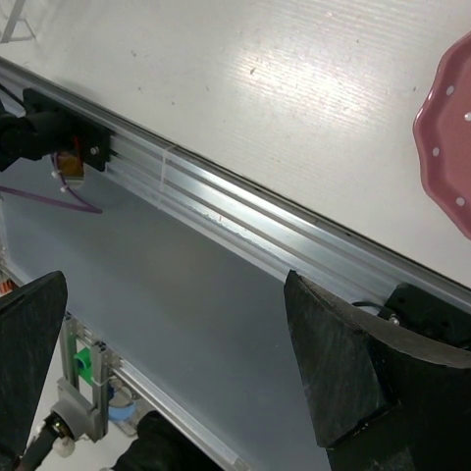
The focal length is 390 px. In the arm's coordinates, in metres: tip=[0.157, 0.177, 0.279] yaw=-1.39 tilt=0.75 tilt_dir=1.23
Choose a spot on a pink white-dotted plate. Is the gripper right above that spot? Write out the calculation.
Pink white-dotted plate: at (452, 128)
Spot straight below the gripper: (382, 132)
Gap right in the picture ≈ 0.049 m
Gap up in the picture ≈ 0.014 m
Picture right, in the arm's axes = (cos(yaw), sin(yaw)) = (cos(-1.39), sin(-1.39)) = (0.180, -0.984)
Picture up, in the arm's axes = (-sin(yaw), cos(yaw)) = (0.984, 0.180)
Move = gap right × picture right + gap up × picture up = 0.049 × (0.180, -0.984) + 0.014 × (0.984, 0.180) = (0.023, -0.046) m
New position = tip + move = (0.157, 0.177) + (0.023, -0.046) = (0.180, 0.131) m
Length of the move = √(0.023² + (-0.046)²) = 0.051 m
Lined up (within 0.02 m)? 0.051 ≥ 0.02, so no
